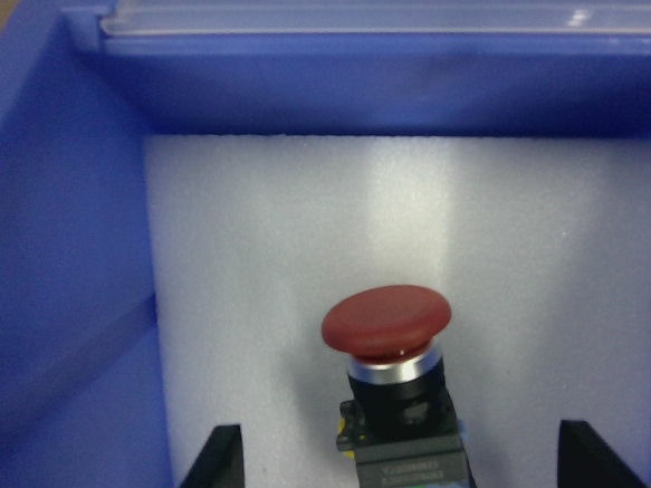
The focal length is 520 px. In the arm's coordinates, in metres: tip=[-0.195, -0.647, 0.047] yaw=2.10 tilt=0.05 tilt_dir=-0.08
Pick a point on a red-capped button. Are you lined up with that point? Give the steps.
Red-capped button: pixel (388, 323)
Going straight down, the gripper lands at: (397, 434)
Error right in the image ≈ -0.003 m
Error up in the image ≈ 0.035 m
Image right, in the arm's axes = (cos(yaw), sin(yaw)) = (cos(2.10), sin(2.10)) = (-0.505, 0.863)
Image up, in the arm's axes = (-sin(yaw), cos(yaw)) = (-0.863, -0.505)
Move = error right · image right + error up · image up = -0.003 · (-0.505, 0.863) + 0.035 · (-0.863, -0.505) = (-0.029, -0.020) m
Goal = tip + move = (-0.195, -0.647) + (-0.029, -0.020) = (-0.224, -0.667) m
Length of the move = √((-0.029)² + (-0.020)²) = 0.035 m
Lined up (within 0.02 m)? 0.035 ≥ 0.02, so no
